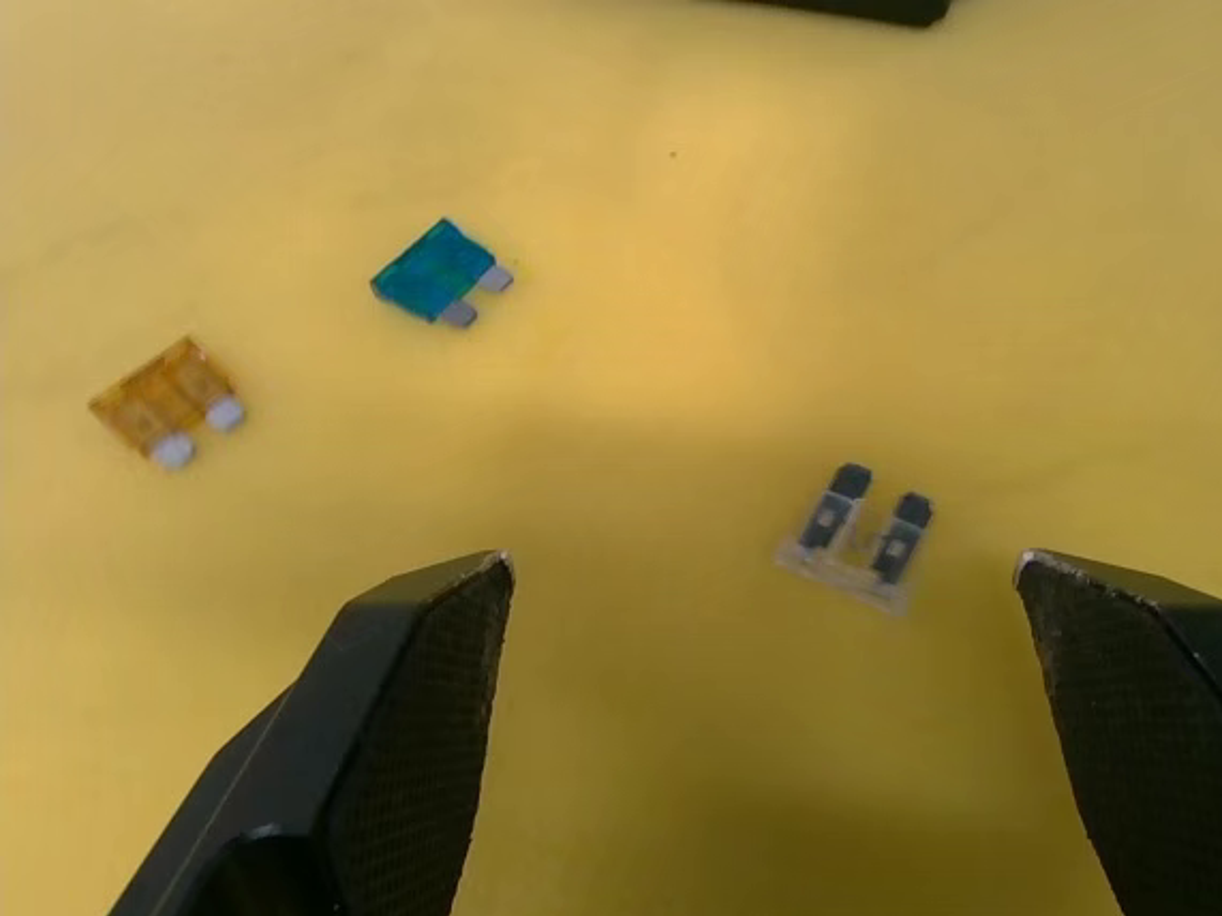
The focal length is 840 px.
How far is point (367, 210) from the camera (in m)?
0.160
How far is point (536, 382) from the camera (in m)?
0.135
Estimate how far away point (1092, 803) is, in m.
0.081
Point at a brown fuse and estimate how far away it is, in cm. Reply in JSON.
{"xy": [167, 399], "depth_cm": 13.6}
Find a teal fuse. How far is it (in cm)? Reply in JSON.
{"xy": [439, 275], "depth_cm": 14.5}
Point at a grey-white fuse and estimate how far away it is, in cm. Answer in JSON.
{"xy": [863, 538], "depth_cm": 11.5}
